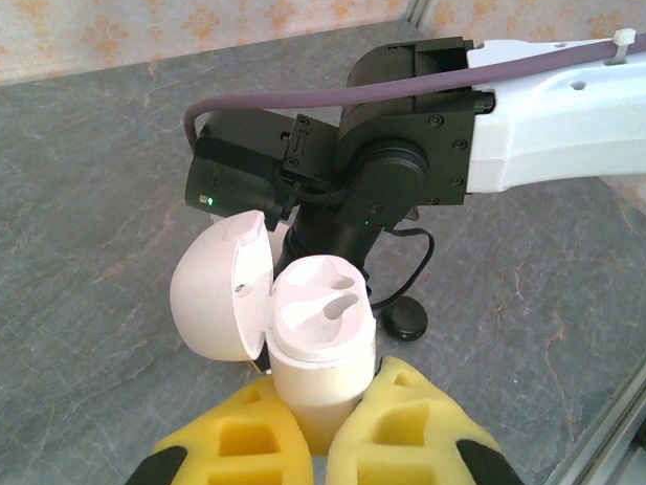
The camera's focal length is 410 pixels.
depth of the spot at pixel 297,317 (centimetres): 7.8
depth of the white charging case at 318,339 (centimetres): 7.3
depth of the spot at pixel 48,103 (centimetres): 50.3
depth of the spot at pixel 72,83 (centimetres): 53.3
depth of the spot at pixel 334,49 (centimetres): 73.1
